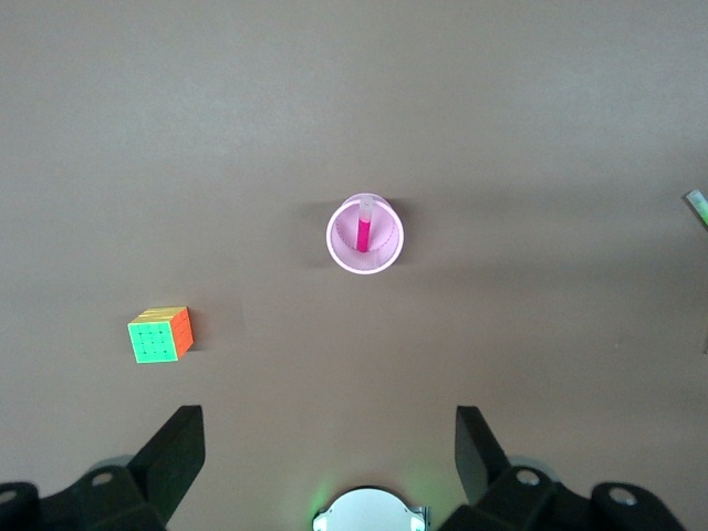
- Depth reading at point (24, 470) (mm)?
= 724
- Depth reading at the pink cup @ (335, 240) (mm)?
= 546
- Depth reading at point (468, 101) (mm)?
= 549
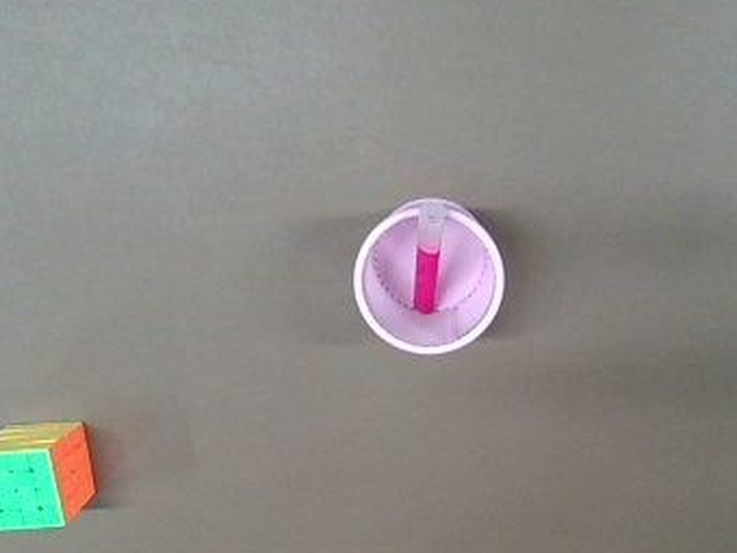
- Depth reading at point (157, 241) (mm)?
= 617
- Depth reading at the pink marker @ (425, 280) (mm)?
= 555
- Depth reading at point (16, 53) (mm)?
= 601
